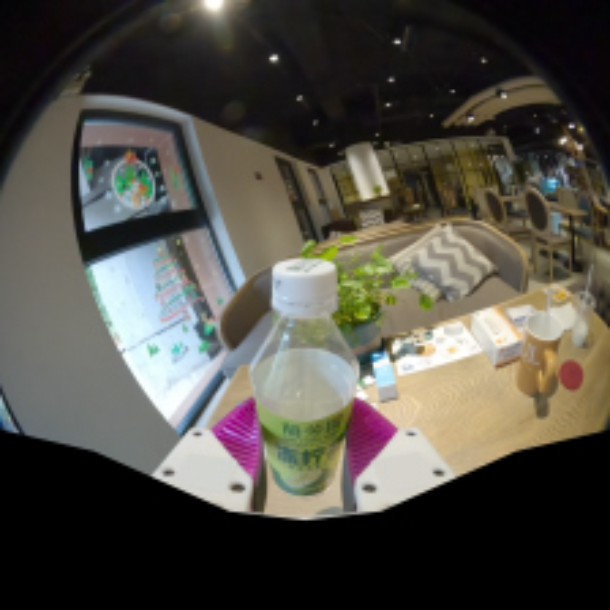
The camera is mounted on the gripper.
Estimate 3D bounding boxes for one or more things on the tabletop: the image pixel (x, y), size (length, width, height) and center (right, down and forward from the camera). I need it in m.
- small blue box: [382, 366]; [0.126, 0.042, 0.046]; [0.165, 0.143, 0.466] m

